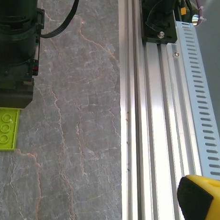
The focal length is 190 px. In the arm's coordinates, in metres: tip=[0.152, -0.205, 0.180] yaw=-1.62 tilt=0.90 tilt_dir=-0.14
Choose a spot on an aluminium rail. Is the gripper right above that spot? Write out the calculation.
Aluminium rail: pixel (159, 119)
Where the gripper would land: (76, 195)
Gap right in the picture ≈ 0.136 m
Gap up in the picture ≈ 0.115 m
Picture right, in the arm's axes = (cos(yaw), sin(yaw)) = (cos(-1.62), sin(-1.62)) = (-0.049, -0.999)
Picture up, in the arm's axes = (-sin(yaw), cos(yaw)) = (0.999, -0.049)
Move = gap right × picture right + gap up × picture up = 0.136 × (-0.049, -0.999) + 0.115 × (0.999, -0.049) = (0.108, -0.141) m
New position = tip + move = (0.152, -0.205) + (0.108, -0.141) = (0.260, -0.346) m
Length of the move = √(0.108² + (-0.141)²) = 0.178 m
Lined up (within 0.02 m)? 0.178 ≥ 0.02, so no
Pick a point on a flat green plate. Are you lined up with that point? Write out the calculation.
Flat green plate: pixel (5, 129)
Where the gripper would land: (76, 195)
Gap right in the picture ≈ -0.105 m
Gap up in the picture ≈ 0.088 m
Picture right, in the arm's axes = (cos(yaw), sin(yaw)) = (cos(-1.62), sin(-1.62)) = (-0.049, -0.999)
Picture up, in the arm's axes = (-sin(yaw), cos(yaw)) = (0.999, -0.049)
Move = gap right × picture right + gap up × picture up = -0.105 × (-0.049, -0.999) + 0.088 × (0.999, -0.049) = (0.093, 0.101) m
New position = tip + move = (0.152, -0.205) + (0.093, 0.101) = (0.245, -0.104) m
Length of the move = √(0.093² + 0.101²) = 0.137 m
Lined up (within 0.02 m)? 0.137 ≥ 0.02, so no
